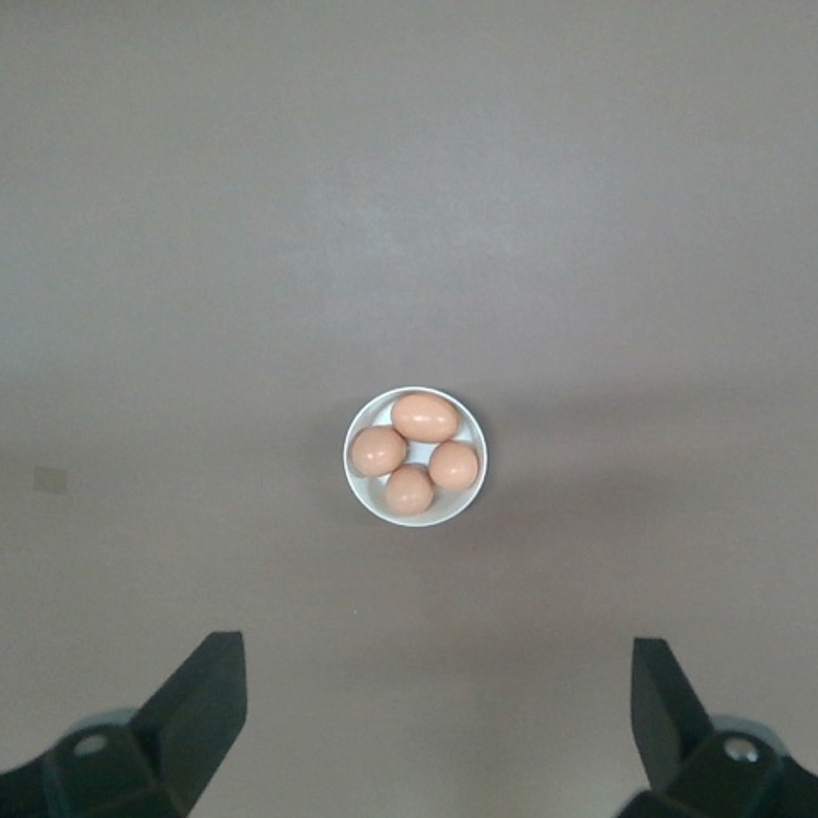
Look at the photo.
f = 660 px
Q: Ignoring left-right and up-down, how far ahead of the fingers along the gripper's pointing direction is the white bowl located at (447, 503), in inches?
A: 15.5
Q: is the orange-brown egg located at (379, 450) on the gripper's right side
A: no
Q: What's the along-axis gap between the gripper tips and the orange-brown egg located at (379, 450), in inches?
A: 15.1
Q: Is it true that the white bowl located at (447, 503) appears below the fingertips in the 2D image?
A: no
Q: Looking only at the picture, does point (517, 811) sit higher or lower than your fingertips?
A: lower
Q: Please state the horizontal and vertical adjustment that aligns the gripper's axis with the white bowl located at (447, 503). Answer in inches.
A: 0.8 left / 2.5 down
